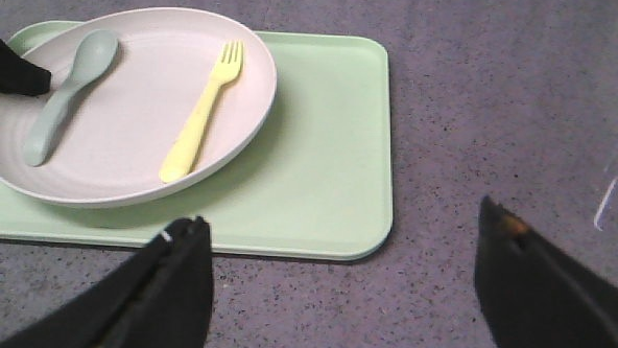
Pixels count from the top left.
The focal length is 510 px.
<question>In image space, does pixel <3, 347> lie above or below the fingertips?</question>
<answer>Below.</answer>
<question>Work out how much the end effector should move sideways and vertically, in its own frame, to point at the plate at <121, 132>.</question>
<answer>178 millimeters to the left and 96 millimeters down.</answer>
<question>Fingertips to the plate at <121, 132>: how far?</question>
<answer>About 357 millimeters.</answer>
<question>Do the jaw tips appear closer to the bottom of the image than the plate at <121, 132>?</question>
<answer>Yes.</answer>
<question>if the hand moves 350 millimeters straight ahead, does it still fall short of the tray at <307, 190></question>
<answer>No.</answer>
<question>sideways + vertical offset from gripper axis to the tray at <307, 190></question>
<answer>22 millimeters to the left and 119 millimeters down.</answer>
